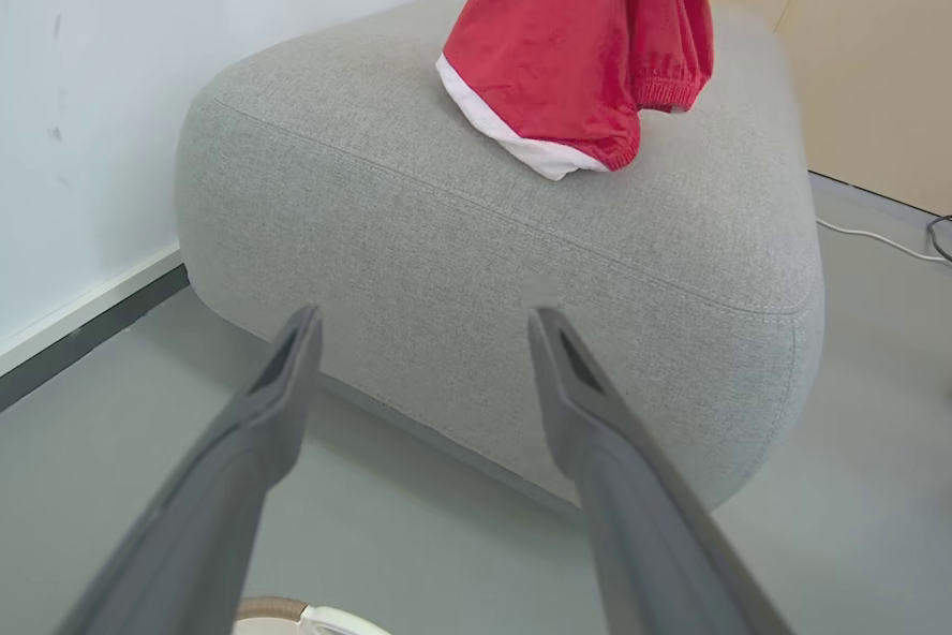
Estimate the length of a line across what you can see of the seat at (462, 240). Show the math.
Real span ≈ 51.5 cm
Opposite edges: (177, 224), (821, 262)
Span in pixels = sqrt((821 - 177)^2 + (262 - 224)^2) = 645 px
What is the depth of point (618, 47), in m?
0.339
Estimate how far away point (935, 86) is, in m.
1.034
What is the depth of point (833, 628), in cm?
47.2
